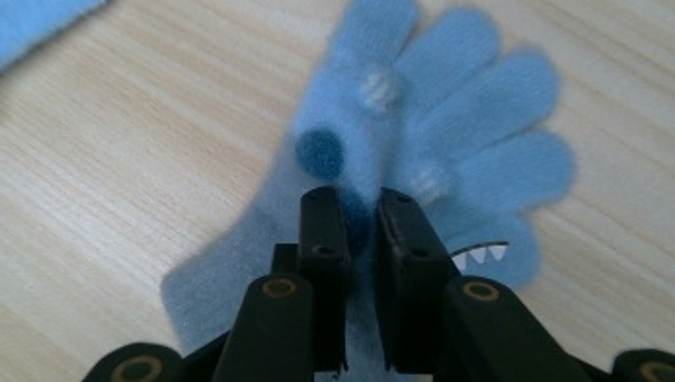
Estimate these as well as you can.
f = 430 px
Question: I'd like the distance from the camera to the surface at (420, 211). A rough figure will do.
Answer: 8 cm

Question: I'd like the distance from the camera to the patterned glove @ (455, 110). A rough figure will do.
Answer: 9 cm

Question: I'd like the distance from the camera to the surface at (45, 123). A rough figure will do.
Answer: 13 cm

